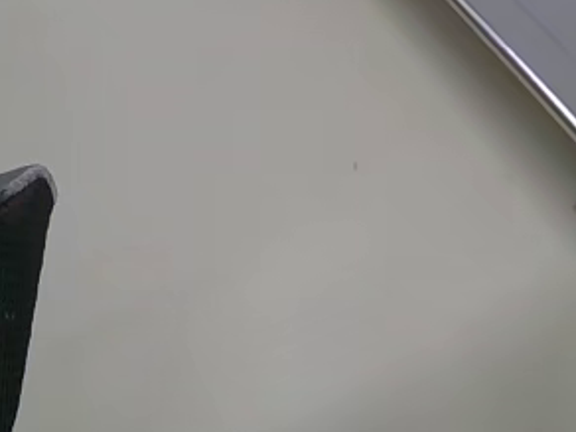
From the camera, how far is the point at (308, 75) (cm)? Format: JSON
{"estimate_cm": 19.1}
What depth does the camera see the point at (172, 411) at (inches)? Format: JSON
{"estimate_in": 5.6}
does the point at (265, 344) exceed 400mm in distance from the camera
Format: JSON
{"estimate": false}
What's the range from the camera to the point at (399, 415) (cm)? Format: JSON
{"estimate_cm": 13.7}
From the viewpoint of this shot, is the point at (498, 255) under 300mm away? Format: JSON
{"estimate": true}
